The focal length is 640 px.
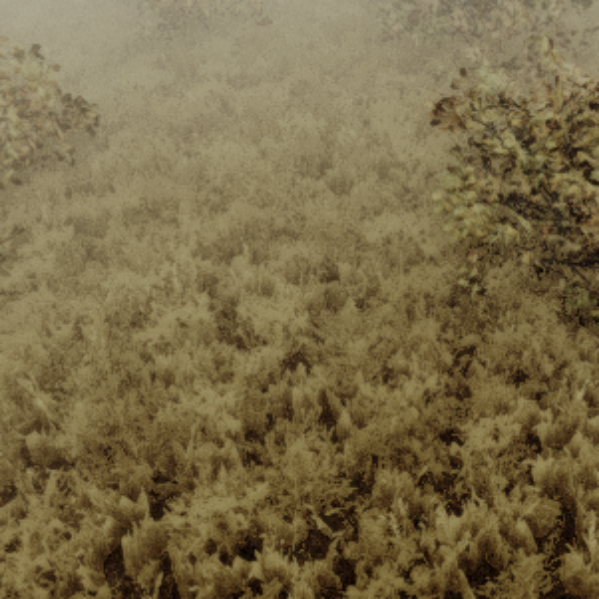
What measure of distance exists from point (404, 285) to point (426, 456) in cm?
136

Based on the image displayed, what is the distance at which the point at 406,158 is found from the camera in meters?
6.70

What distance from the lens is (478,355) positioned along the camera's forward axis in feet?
16.0

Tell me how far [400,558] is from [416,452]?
0.64 metres

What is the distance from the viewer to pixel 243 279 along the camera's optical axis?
5.84 metres

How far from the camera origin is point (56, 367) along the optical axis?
522 cm

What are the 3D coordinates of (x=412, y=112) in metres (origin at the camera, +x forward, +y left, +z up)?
(7.92, -1.48, 2.45)

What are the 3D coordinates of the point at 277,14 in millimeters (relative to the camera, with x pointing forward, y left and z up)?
(11763, 431, 5540)

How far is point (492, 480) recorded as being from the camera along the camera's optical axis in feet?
13.3

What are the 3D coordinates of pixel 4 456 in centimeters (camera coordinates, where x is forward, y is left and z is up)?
(483, 193, -99)

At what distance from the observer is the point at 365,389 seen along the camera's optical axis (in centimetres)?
456

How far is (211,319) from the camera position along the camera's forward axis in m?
5.25

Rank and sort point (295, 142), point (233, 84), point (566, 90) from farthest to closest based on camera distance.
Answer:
point (233, 84) > point (295, 142) > point (566, 90)

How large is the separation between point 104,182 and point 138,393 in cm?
328

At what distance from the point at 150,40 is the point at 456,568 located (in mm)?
10013

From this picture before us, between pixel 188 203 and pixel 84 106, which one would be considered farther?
pixel 84 106

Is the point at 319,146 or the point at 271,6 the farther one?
the point at 271,6

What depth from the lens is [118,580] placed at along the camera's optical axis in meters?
4.35

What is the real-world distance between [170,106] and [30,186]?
186 cm

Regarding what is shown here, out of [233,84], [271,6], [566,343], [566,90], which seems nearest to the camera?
[566,90]

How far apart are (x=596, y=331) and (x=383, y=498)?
2.18 metres

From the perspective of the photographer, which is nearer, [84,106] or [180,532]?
[180,532]

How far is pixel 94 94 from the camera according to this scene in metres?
9.25
